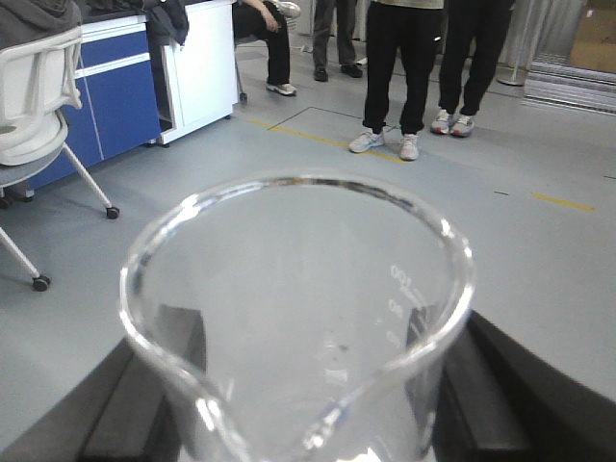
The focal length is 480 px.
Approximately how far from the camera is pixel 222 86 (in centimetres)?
301.0

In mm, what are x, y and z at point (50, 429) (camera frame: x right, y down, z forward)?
(-39, 33, 73)

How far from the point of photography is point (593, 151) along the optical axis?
2.866 m

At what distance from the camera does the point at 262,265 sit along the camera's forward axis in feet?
0.401

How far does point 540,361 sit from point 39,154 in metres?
1.677

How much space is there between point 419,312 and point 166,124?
2866mm

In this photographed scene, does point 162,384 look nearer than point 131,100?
Yes

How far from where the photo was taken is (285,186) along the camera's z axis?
0.124 metres

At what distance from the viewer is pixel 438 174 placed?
256.7 cm

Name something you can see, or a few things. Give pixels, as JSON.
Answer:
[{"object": "clear glass cylindrical beaker", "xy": [299, 290]}]

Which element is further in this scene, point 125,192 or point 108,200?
point 125,192

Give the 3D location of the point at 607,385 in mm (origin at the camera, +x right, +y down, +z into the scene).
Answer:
(892, 508, 1423)

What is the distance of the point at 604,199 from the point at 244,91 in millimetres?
2516

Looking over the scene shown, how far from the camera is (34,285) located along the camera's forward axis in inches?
66.68

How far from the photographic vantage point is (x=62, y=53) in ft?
4.833

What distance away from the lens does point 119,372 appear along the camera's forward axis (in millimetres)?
88

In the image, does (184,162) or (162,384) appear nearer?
(162,384)

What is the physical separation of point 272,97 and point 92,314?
7.756ft
